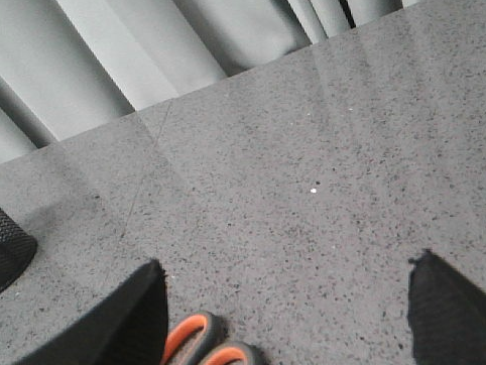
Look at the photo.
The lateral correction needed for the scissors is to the left.
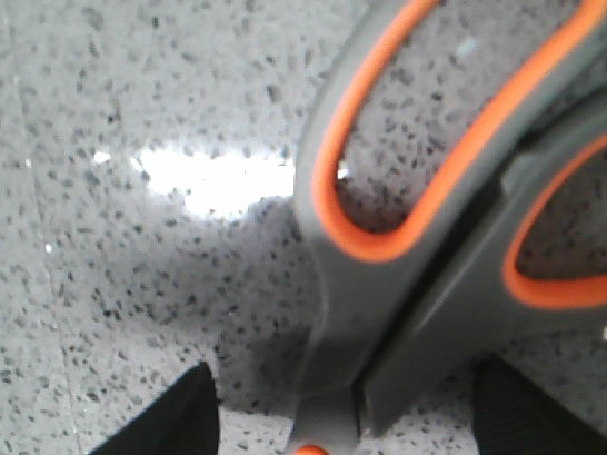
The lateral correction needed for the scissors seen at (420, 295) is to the right.
